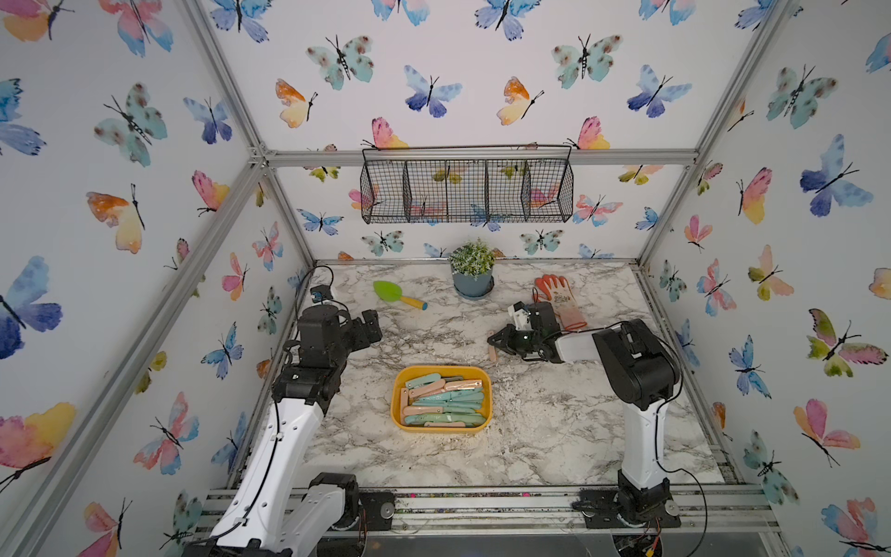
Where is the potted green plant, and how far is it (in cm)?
(472, 262), 101.0 cm
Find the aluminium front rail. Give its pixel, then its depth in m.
(464, 509), 0.767 m
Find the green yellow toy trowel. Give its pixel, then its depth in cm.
(390, 291), 116.1 cm
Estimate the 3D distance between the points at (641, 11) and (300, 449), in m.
1.029
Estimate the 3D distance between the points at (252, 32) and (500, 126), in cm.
59.3
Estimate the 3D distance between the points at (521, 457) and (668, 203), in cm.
86.4
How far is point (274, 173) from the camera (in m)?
0.985
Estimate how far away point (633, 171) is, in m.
1.026
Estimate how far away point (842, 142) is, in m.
0.609
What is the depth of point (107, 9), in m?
0.574
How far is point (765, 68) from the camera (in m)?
0.767
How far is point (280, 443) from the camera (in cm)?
46.1
